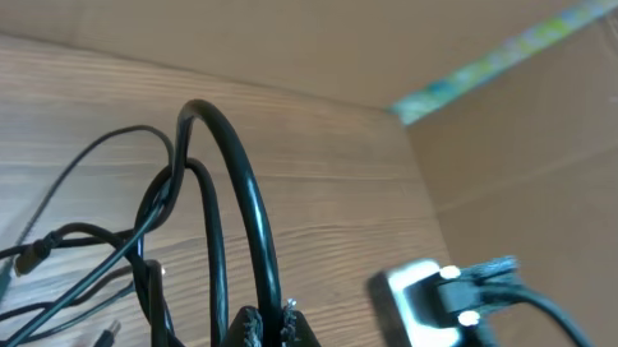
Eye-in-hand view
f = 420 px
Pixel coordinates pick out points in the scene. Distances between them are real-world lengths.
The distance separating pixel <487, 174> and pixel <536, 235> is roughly 150 millimeters.
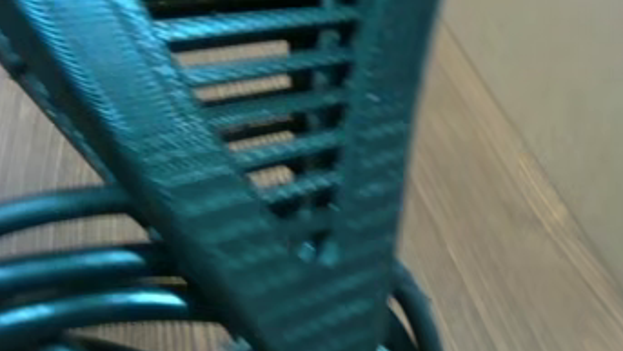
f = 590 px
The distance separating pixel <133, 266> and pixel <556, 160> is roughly 613 millimeters.
